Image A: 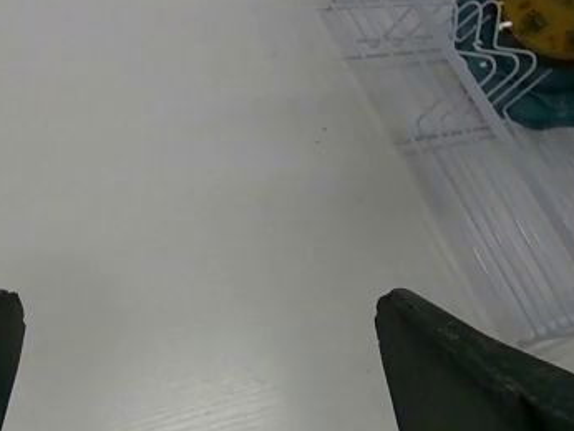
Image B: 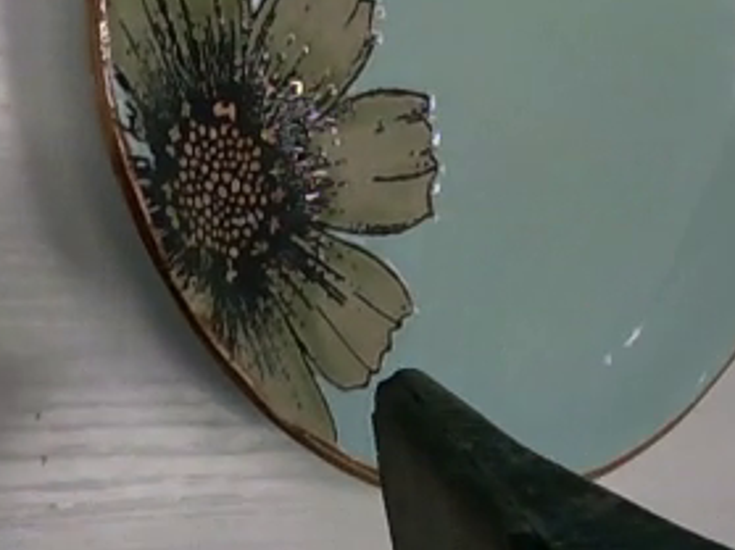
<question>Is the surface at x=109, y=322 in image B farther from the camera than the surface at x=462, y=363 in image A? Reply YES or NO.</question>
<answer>YES.</answer>
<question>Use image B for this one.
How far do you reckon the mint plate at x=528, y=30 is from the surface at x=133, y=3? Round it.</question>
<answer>Approx. 0.10m.</answer>
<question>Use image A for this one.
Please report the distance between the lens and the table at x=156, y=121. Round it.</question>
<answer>Approx. 0.49m.</answer>
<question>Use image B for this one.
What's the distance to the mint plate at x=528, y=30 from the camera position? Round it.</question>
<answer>Approx. 0.23m.</answer>
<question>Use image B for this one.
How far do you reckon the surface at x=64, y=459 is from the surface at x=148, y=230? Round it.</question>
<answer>Approx. 0.05m.</answer>
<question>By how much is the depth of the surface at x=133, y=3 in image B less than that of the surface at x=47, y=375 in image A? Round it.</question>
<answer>0.20m.</answer>
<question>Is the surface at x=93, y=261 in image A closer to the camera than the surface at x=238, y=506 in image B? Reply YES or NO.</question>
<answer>NO.</answer>
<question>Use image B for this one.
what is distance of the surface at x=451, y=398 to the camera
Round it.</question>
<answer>Approx. 0.13m.</answer>
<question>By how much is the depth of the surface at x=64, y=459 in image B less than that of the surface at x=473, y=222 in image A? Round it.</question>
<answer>0.41m.</answer>
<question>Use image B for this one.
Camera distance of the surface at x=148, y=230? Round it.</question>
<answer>Approx. 0.16m.</answer>
